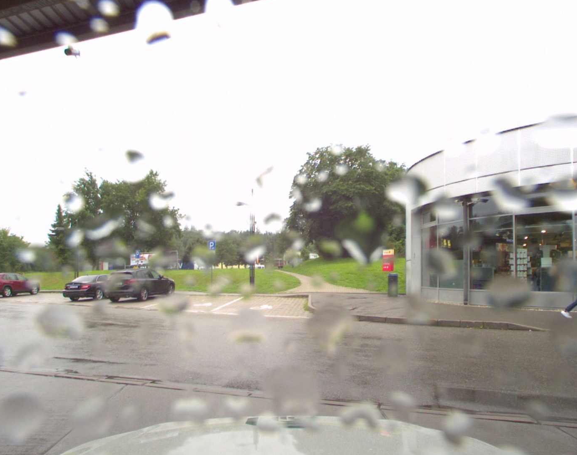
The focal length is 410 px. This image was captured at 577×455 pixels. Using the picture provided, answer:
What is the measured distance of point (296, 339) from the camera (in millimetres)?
8155

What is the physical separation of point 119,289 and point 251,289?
23.6 feet

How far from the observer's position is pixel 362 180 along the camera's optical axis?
146ft

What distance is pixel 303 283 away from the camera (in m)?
25.7

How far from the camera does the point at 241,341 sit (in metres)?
8.00

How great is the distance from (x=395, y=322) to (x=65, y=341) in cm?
783

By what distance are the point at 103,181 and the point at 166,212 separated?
8.24m

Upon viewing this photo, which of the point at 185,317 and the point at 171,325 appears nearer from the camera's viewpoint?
the point at 171,325

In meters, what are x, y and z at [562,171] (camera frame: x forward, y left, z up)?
(11.97, -7.77, 1.52)

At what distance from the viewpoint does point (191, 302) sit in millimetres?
18431

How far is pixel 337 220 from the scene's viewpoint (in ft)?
146

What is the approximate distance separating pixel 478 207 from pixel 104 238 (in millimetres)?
49521

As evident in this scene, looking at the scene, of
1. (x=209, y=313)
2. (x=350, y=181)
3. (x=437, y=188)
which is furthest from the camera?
(x=350, y=181)

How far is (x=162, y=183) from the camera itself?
2151 inches

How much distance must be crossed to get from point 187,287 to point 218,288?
3553 mm

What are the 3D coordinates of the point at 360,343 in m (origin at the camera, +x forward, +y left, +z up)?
(7.81, -1.40, -2.24)

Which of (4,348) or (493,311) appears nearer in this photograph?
(4,348)

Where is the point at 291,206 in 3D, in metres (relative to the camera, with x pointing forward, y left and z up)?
(44.95, -0.34, 2.25)

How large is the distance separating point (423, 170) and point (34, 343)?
13997mm

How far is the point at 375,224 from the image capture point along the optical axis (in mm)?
41001

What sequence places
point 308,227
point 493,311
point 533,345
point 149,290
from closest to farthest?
1. point 533,345
2. point 493,311
3. point 149,290
4. point 308,227

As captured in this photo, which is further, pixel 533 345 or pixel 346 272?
pixel 346 272

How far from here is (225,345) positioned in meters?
7.74
